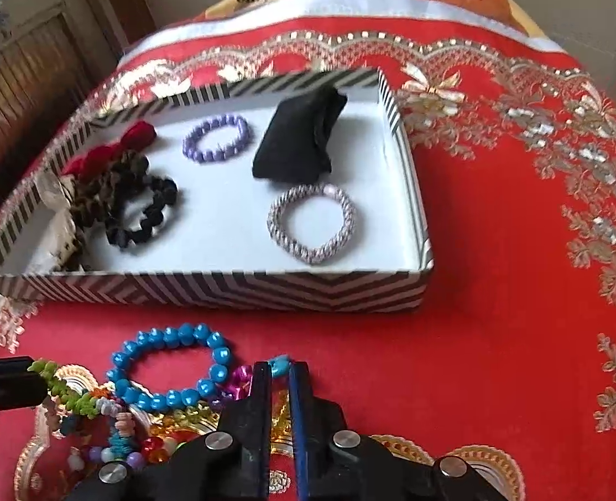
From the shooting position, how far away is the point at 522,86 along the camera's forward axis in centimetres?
30.8

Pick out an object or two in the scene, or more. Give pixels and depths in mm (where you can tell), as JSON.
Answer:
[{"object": "silver bracelet", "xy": [314, 223]}, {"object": "red floral cloth", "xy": [518, 337], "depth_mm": 151}, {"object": "black scrunchie", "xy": [145, 212], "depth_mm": 224}, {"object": "striped box", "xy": [214, 290], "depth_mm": 162}, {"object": "purple bead bracelet", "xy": [217, 138]}, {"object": "black pouch", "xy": [300, 135], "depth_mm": 228}]

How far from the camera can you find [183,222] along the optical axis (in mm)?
229

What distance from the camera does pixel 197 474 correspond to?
5.9 centimetres

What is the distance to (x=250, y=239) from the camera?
20.9 centimetres

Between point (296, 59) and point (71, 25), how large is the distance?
56.9 cm

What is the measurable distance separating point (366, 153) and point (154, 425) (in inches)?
9.01

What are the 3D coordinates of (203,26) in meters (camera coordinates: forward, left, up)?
(0.424, 0.147, 0.349)

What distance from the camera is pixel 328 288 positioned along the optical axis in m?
0.153

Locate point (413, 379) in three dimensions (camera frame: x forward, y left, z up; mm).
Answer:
(147, -51, -59)

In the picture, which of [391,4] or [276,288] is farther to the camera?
[391,4]

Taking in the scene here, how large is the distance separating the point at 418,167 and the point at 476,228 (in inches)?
2.64

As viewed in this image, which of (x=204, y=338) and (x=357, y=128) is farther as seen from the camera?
(x=357, y=128)

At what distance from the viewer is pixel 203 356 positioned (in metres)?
0.165

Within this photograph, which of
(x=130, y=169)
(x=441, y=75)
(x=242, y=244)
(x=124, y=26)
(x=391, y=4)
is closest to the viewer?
(x=242, y=244)

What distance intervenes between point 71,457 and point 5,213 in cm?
36.4

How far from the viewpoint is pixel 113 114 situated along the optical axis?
12.56 inches

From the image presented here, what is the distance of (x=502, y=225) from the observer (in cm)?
19.8
